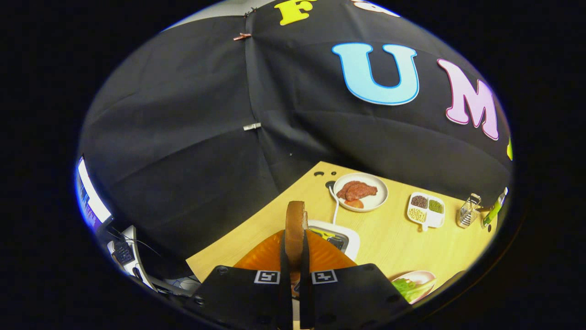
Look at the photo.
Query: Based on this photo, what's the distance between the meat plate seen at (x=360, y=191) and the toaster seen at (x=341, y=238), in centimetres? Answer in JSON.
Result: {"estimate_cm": 33.0}
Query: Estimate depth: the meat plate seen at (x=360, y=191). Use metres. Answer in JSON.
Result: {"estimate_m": 0.502}
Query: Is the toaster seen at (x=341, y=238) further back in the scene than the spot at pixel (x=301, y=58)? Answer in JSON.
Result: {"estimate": false}
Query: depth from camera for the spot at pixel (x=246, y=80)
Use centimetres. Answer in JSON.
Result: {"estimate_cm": 63.8}
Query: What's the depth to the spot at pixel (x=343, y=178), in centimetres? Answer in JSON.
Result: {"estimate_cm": 58.9}
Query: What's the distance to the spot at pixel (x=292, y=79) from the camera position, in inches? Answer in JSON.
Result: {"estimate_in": 23.8}
